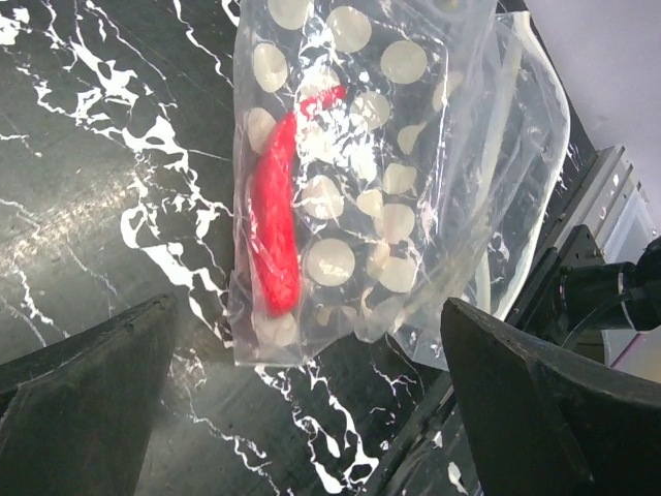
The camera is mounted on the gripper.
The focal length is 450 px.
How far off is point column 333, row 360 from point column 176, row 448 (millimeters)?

106

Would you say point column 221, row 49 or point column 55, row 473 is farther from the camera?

point column 221, row 49

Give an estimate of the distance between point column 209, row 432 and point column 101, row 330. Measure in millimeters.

143

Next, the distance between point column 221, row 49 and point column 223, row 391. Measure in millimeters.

203

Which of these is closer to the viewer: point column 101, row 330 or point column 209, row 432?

point column 101, row 330

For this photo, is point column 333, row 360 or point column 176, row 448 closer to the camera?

point column 176, row 448

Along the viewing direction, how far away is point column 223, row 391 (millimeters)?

236

